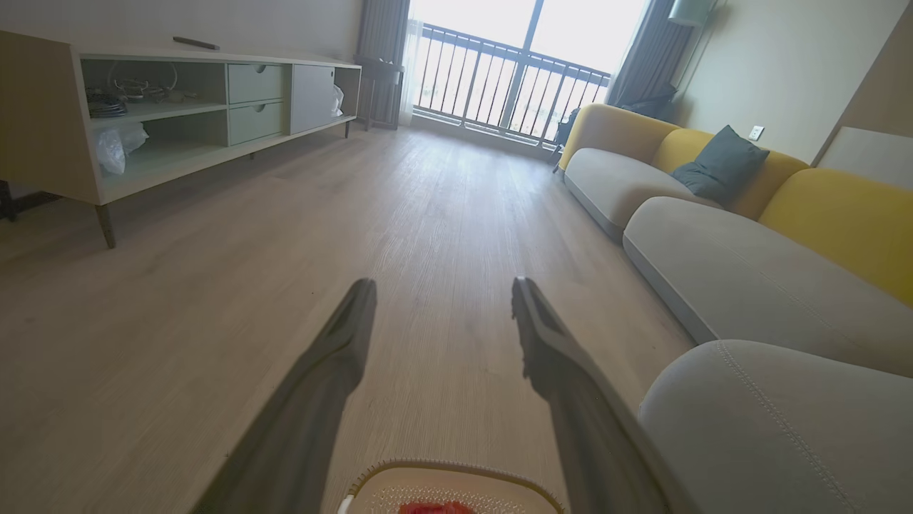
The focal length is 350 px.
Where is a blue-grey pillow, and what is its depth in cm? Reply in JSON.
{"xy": [717, 175], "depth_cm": 170.3}
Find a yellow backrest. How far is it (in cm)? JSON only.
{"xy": [842, 213], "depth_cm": 121.0}
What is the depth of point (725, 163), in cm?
169.7
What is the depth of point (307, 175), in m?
1.669
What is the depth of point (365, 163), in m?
2.055
